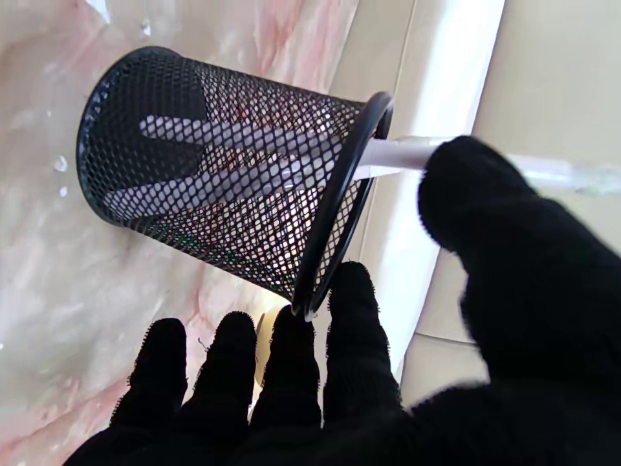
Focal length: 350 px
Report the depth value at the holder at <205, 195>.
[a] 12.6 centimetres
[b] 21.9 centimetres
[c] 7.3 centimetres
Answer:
[a]
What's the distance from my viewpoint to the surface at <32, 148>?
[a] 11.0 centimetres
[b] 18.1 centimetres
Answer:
[a]
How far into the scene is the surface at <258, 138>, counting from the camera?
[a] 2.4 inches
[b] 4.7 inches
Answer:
[b]
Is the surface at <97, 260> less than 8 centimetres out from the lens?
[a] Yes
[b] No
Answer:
[b]
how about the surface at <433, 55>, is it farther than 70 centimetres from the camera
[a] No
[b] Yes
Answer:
[a]
